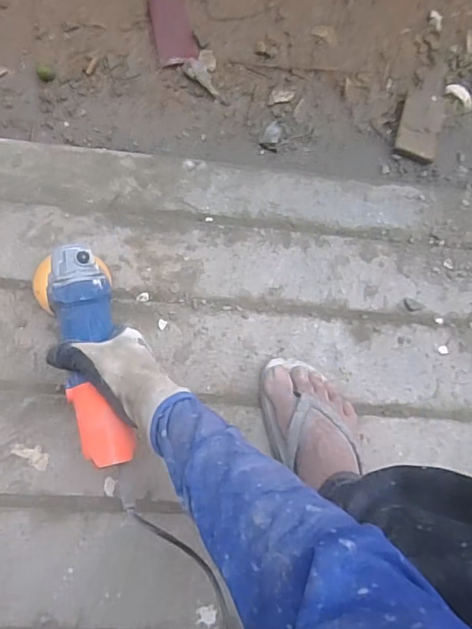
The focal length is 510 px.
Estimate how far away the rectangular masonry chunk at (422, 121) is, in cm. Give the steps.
Edges: (429, 91), (412, 159)
Actual size ≈ 11.2 cm
Size in the image = √((429 − 412)² + (159 − 91)²) = 70 px
Depth = focal length × actual size ÷ size in the image = 510 × 11.2 ÷ 70 = 81.6 cm
